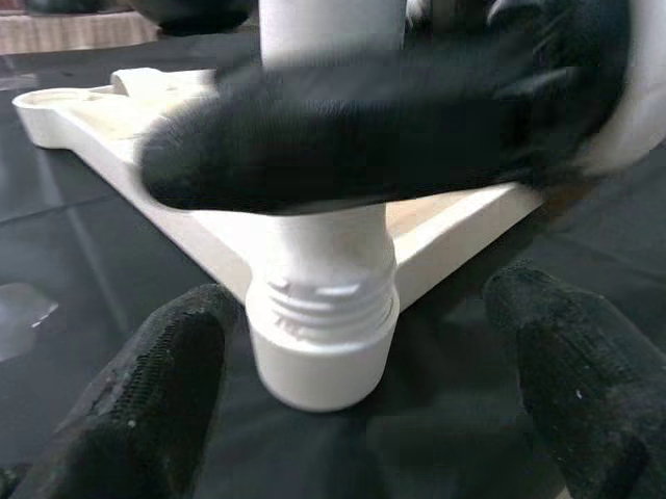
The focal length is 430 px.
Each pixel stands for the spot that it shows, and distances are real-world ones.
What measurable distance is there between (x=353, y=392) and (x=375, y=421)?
1.7 cm

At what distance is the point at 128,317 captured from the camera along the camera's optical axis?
19.4 centimetres

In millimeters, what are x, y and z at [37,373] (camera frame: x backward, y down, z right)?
(-170, 51, -122)

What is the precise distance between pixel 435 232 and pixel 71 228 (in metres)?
0.220

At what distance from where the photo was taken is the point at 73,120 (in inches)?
12.09

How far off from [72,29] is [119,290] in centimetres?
103.7

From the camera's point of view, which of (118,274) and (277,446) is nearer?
(277,446)

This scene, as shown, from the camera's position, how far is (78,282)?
0.215 metres

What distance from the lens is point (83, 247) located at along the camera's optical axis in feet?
0.787

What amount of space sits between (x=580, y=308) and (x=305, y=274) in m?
0.069

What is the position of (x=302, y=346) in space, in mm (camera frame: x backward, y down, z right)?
(-130, 30, -11)

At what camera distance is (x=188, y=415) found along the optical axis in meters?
0.071

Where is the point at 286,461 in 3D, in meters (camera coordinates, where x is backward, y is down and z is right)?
(-0.141, 0.071, -0.017)

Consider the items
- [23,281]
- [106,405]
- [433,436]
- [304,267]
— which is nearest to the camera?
[106,405]

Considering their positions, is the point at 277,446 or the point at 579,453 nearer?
the point at 579,453

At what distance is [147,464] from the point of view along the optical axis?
5.9 centimetres

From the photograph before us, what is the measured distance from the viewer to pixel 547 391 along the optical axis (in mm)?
73

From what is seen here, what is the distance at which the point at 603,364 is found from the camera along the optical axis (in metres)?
0.062

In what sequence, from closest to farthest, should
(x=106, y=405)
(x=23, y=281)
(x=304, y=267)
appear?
(x=106, y=405) < (x=304, y=267) < (x=23, y=281)

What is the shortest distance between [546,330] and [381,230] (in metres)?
0.056

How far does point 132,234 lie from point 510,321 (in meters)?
0.230

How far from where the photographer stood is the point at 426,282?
18.5 centimetres

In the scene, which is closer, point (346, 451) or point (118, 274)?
point (346, 451)
